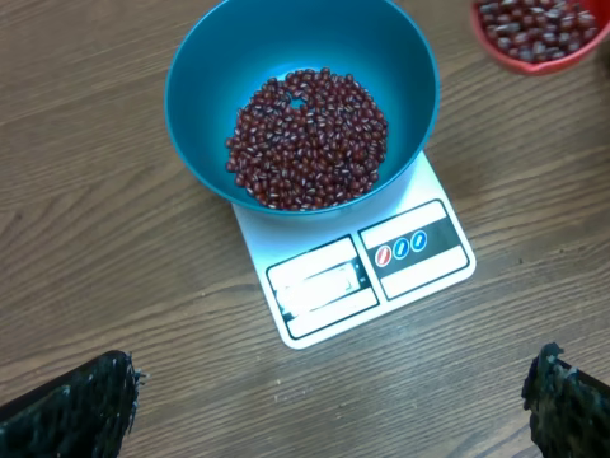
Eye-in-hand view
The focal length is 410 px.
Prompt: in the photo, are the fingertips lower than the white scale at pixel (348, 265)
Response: Yes

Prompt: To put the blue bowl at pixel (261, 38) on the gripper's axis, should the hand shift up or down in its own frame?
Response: Up

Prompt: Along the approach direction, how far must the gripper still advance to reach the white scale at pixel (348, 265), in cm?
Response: 18.9 cm

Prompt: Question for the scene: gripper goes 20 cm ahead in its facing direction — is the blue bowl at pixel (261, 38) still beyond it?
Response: Yes

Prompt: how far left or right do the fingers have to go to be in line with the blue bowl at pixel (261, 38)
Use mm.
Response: 55 mm to the left

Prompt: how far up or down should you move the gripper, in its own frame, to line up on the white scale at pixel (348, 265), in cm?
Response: 8.3 cm down

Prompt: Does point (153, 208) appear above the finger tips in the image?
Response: Yes

